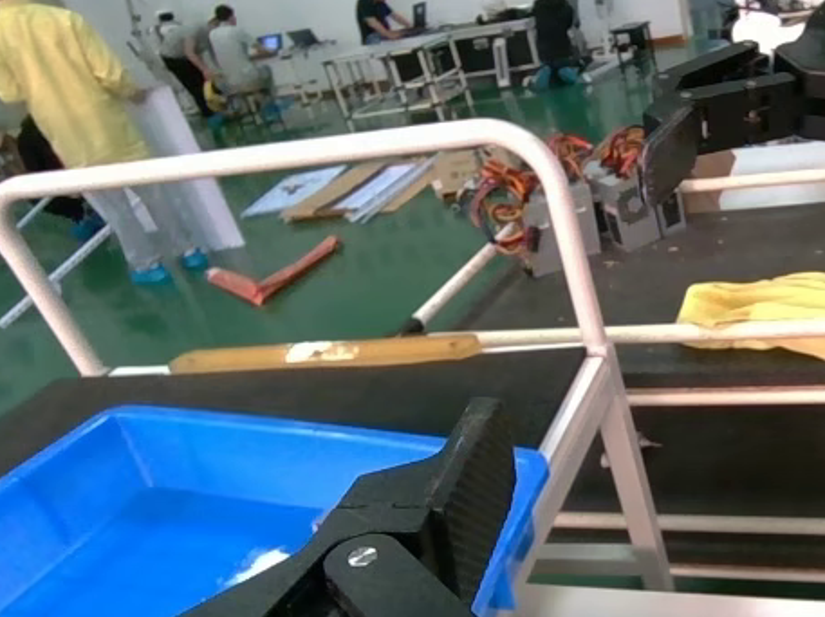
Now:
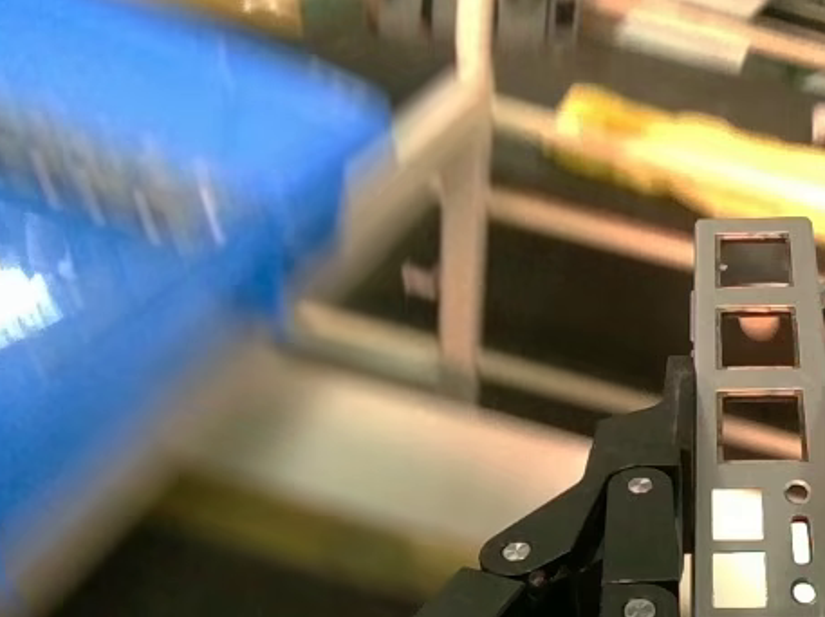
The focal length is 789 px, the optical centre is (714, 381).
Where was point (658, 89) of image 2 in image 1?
[760, 251]
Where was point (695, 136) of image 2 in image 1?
[792, 302]
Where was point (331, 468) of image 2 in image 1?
out of view
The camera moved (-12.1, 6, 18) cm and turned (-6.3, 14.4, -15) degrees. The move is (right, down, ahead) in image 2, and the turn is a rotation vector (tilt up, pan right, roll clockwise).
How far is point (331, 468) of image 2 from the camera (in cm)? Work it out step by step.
Match in image 1: out of view, so can't triangulate
Depth ≈ 48.5 cm
